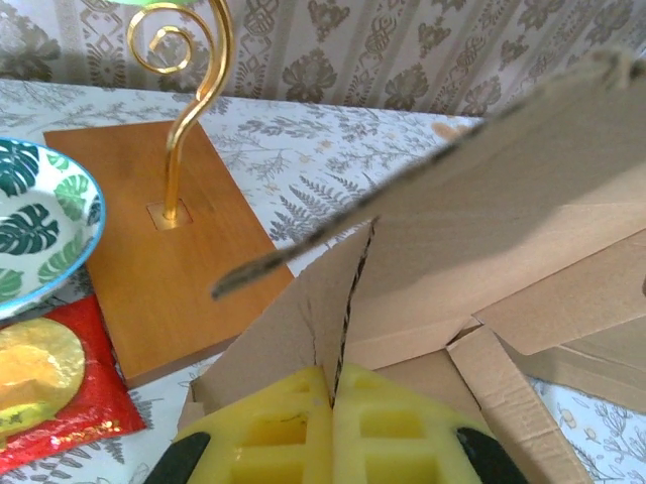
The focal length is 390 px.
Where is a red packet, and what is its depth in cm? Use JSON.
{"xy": [86, 407], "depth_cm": 19.5}
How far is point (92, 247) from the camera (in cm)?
20.7
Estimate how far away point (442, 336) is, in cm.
25.2
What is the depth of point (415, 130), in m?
0.506
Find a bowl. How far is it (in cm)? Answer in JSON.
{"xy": [52, 204], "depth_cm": 24.5}
